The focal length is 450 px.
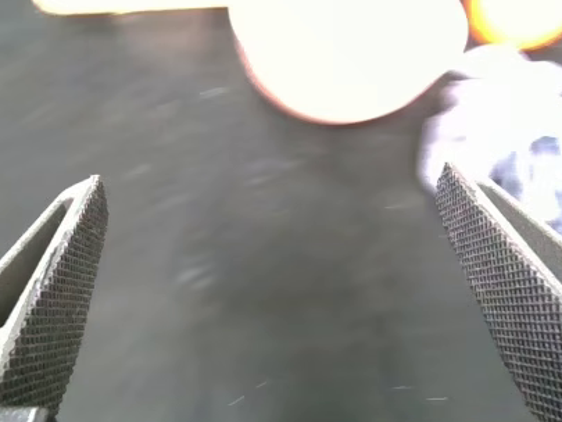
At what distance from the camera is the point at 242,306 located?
26.1 centimetres

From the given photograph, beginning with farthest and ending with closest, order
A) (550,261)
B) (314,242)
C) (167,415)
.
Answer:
(314,242) > (167,415) > (550,261)

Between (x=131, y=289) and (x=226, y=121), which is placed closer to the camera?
(x=131, y=289)

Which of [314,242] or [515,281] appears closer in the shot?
[515,281]

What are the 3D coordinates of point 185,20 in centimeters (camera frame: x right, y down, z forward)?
(-7.9, -15.6, 35.6)

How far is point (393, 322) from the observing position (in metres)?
0.275

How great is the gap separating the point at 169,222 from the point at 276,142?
9.6cm

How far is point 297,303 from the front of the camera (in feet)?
0.881

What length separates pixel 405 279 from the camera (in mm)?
288

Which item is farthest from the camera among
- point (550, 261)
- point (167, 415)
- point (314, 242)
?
point (314, 242)

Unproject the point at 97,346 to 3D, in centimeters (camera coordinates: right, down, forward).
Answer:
(-10.0, 7.4, 23.6)

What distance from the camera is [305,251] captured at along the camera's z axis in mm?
283

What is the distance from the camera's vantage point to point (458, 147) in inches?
12.23

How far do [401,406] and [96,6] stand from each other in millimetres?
375

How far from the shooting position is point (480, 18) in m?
0.410

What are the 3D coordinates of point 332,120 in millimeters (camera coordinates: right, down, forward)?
(33, -60, 301)

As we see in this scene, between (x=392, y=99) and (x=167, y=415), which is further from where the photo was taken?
(x=392, y=99)

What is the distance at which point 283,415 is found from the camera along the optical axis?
0.241 m

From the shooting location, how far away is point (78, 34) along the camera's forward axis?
0.331 m

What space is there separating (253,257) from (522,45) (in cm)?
31.0

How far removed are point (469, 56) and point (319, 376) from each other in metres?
0.262

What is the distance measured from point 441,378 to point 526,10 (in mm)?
303

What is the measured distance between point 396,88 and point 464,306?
14.6cm
